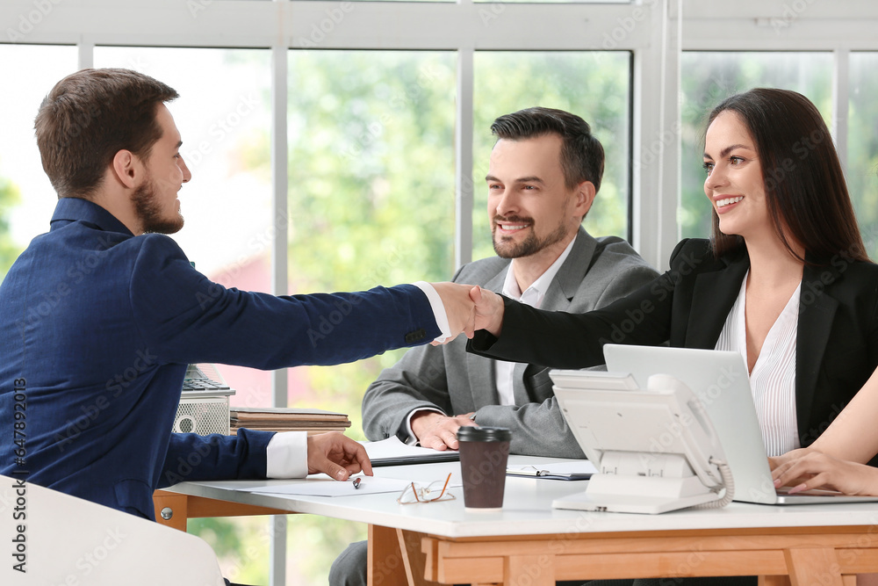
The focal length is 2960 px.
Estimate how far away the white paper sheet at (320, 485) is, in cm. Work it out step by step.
Endpoints: (252, 491), (410, 482)
True span: about 25.4 cm
Span in the image = sqrt((410 - 252)^2 + (491 - 482)^2) = 158 px
Distance from the camera = focal length * true span / span in the image = 2960 * 25.4 / 158 = 475.8 cm
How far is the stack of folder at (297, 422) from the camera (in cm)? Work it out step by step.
Endpoints: (229, 420), (350, 421)
True span: about 21.3 cm
Span in the image = sqrt((350 - 229)^2 + (421 - 420)^2) = 121 px
Distance from the camera = focal length * true span / span in the image = 2960 * 21.3 / 121 = 521.1 cm
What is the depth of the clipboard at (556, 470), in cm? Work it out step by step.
Endpoints: (507, 474), (596, 469)
True span: about 14.7 cm
Span in the image = sqrt((596 - 507)^2 + (474 - 469)^2) = 89 px
Distance from the camera = focal length * true span / span in the image = 2960 * 14.7 / 89 = 488.9 cm
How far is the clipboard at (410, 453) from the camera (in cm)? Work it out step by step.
Endpoints: (369, 458), (458, 452)
True span: about 15.6 cm
Span in the image = sqrt((458 - 369)^2 + (458 - 452)^2) = 89 px
Distance from the camera = focal length * true span / span in the image = 2960 * 15.6 / 89 = 518.8 cm
